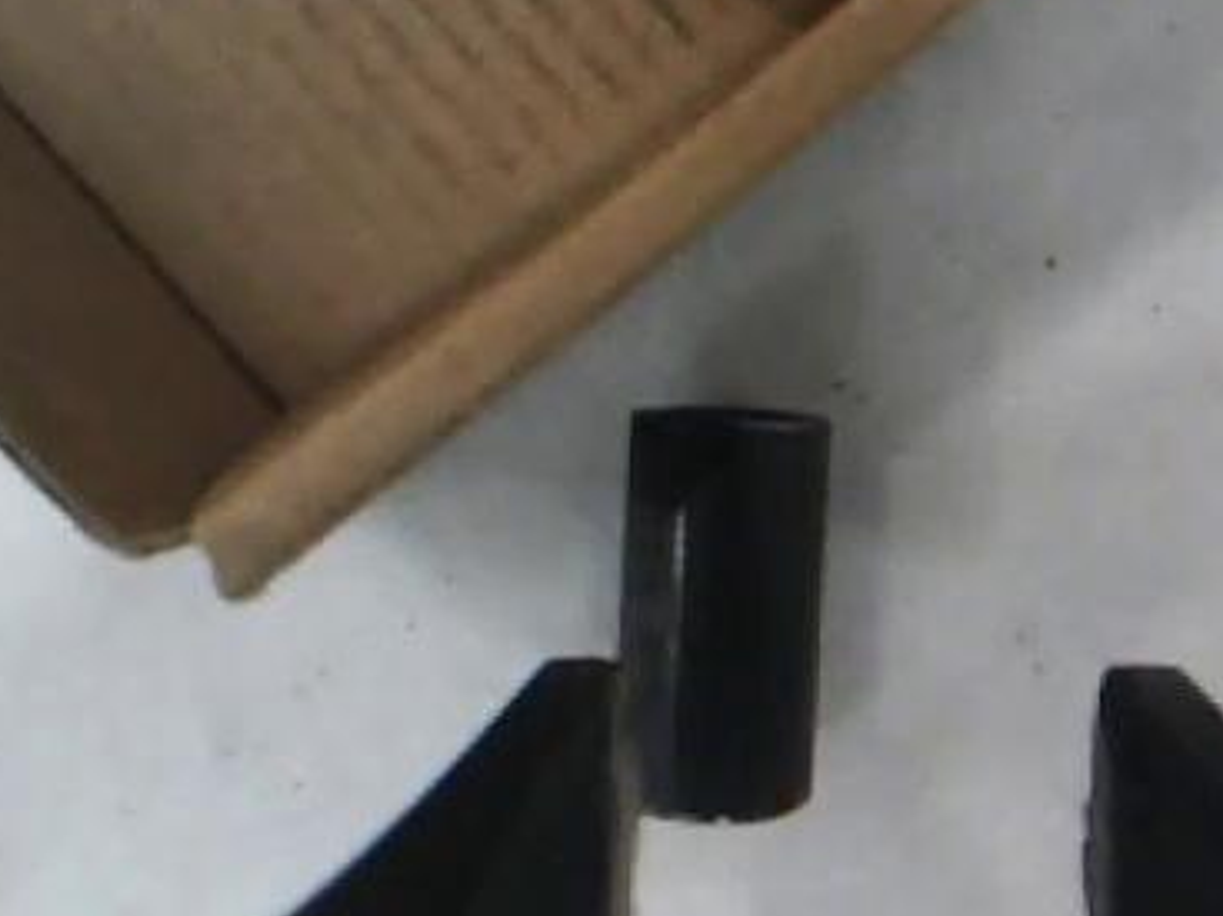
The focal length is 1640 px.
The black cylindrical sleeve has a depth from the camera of 6 in.
